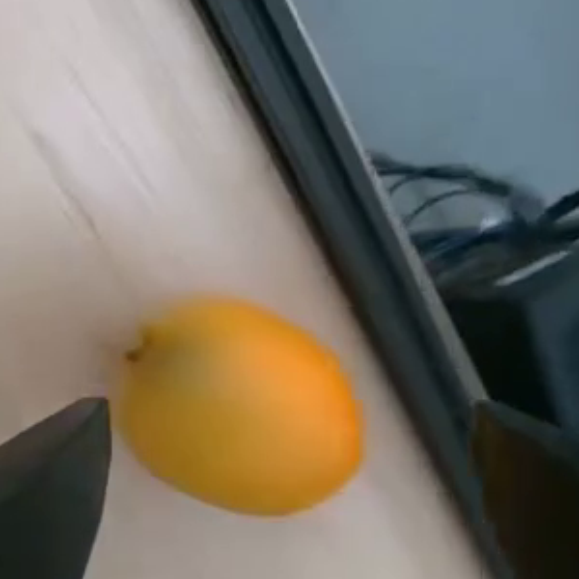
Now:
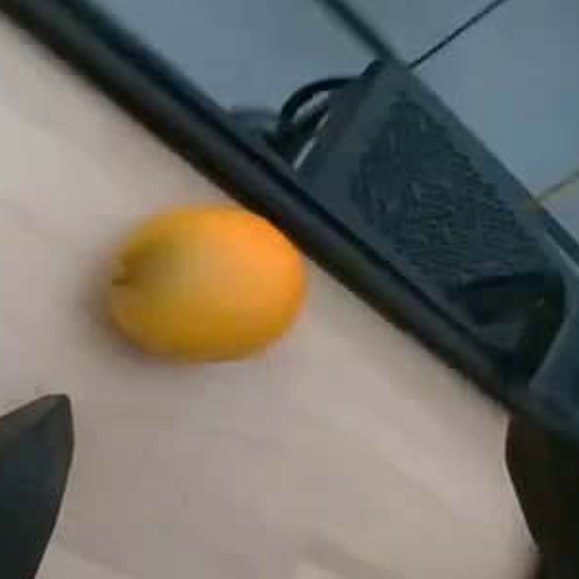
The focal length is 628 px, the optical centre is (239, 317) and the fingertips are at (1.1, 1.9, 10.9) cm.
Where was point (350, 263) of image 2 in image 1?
[448, 461]
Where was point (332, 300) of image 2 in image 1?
[403, 484]
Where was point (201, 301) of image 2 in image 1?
[222, 421]
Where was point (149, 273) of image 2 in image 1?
[166, 361]
